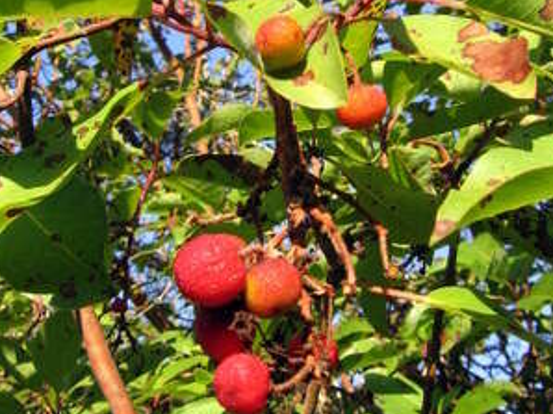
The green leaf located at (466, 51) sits 321 mm from the camera.
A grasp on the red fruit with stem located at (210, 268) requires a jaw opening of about 17 mm.
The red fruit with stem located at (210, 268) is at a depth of 331 mm.
